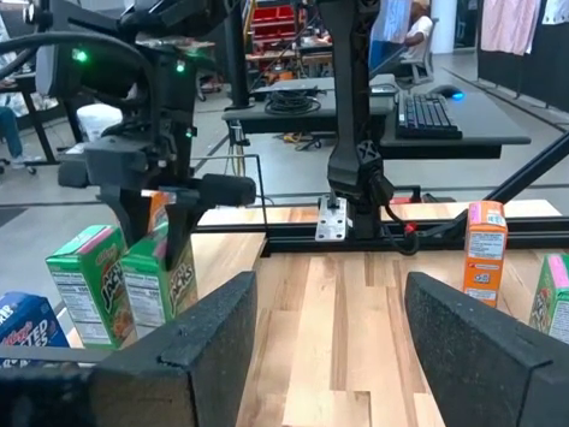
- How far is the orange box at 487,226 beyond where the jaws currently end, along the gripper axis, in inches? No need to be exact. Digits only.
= 13
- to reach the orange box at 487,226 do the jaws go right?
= yes
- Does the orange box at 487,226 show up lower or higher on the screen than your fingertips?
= higher
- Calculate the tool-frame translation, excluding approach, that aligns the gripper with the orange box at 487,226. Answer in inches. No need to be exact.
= 8 to the right, 4 down
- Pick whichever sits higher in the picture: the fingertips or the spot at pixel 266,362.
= the fingertips
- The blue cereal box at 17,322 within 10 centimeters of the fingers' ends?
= no
